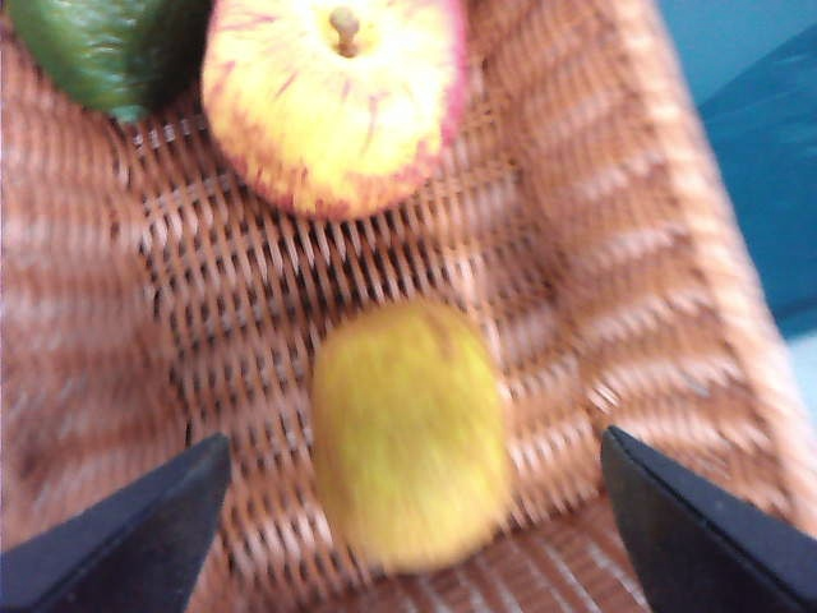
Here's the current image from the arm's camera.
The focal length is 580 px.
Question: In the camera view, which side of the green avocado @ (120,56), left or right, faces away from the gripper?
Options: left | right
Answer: left

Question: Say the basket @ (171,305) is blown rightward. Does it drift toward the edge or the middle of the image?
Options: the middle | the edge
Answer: the middle

